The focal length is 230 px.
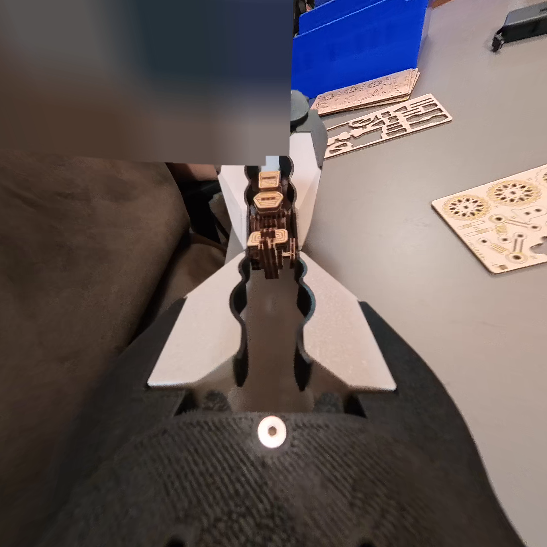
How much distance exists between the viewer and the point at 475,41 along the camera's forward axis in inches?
15.08

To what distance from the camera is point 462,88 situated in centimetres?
31.9

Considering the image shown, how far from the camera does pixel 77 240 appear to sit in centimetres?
16.0

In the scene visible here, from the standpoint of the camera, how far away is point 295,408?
165 millimetres

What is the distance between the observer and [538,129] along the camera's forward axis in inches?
9.15

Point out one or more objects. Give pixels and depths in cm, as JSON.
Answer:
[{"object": "blue bin", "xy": [358, 47], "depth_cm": 38.9}]

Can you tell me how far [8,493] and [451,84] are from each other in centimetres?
58.4

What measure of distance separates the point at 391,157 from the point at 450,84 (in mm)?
178

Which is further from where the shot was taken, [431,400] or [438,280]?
[438,280]

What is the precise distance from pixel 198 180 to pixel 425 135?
316 millimetres

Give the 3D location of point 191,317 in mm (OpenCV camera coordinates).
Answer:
(-30, 16, 84)

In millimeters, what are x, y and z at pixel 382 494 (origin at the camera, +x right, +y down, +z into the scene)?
(20, 40, 41)

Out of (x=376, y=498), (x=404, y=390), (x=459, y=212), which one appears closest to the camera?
(x=376, y=498)

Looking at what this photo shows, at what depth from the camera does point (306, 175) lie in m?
0.17

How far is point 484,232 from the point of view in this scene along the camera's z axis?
7.44 inches

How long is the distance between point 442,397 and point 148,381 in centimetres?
7.9

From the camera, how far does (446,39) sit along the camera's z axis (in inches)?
16.75

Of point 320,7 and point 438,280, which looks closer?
point 438,280
